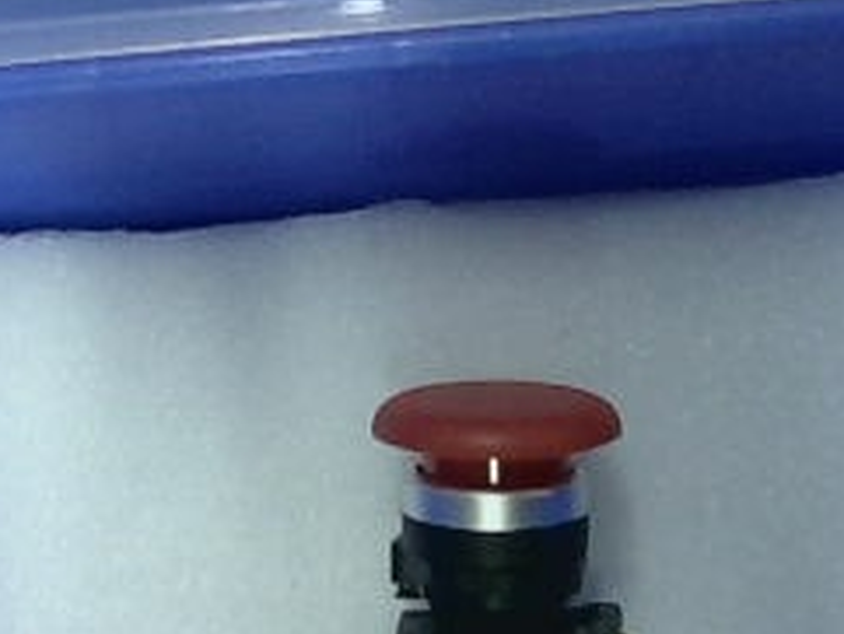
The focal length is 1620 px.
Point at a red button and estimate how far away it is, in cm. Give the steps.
Location: (481, 432)
Endpoints: (376, 436), (618, 436)
Span in the image = 618 - 376 = 242 px
Real span ≈ 3.6 cm
Depth = focal length × real span / span in the image = 1620 × 3.6 / 242 = 24.1 cm
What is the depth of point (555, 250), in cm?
26.7
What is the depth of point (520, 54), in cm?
23.2
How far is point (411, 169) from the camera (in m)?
0.26
